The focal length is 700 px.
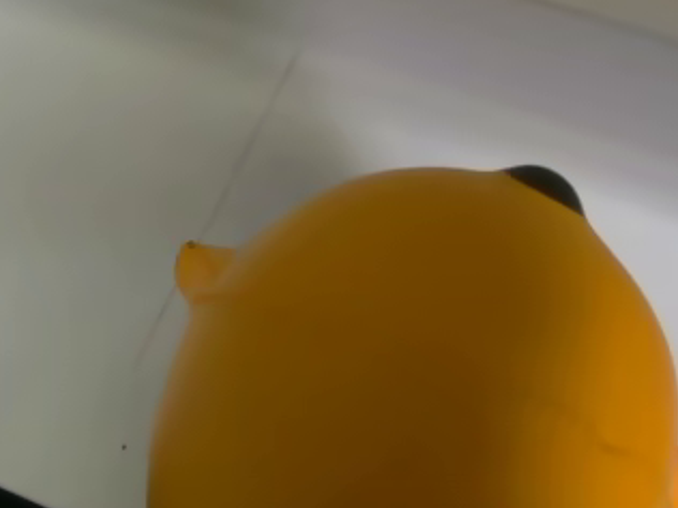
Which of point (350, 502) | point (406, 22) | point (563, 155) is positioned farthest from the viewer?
point (406, 22)

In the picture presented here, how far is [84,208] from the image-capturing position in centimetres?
19.9

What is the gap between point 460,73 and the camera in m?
0.215

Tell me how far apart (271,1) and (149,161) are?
6.8 cm

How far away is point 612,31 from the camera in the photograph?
0.723ft

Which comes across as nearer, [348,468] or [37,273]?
[348,468]

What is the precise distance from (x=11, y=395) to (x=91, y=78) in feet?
0.326

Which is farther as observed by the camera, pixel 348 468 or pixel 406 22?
pixel 406 22

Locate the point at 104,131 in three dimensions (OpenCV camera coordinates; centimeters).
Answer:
(-6.9, -3.6, 21.0)

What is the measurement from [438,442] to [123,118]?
17.7 centimetres

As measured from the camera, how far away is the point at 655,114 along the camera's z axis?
207 millimetres

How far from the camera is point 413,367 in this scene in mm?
65

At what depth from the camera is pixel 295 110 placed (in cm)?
21.1

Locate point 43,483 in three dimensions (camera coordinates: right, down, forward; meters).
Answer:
(-0.071, 0.056, 0.166)

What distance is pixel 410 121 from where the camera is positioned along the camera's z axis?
0.209m

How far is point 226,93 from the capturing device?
215mm

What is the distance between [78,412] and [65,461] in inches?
0.49

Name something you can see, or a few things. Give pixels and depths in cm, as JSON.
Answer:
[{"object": "orange toy", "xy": [417, 425], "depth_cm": 6.3}]
